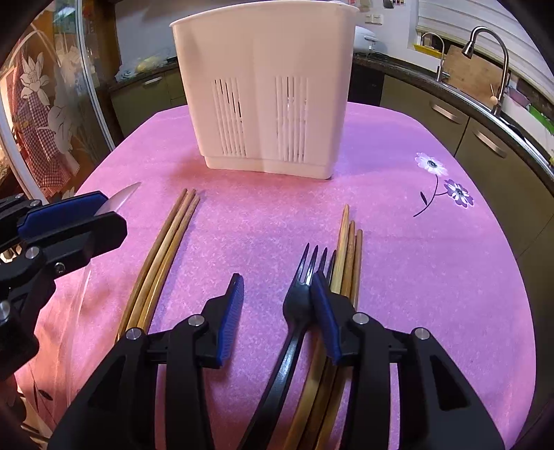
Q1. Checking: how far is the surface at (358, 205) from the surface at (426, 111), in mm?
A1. That's roughly 710 millimeters.

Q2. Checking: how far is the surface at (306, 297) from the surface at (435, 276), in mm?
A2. That's roughly 103 millimeters.

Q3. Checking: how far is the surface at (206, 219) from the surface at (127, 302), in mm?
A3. That's roughly 91 millimeters.

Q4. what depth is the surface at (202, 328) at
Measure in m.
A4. 0.074 meters from the camera.

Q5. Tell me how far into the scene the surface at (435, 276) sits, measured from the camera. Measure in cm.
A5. It's 12.6 centimeters away.

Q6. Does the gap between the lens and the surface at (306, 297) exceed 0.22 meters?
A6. No.

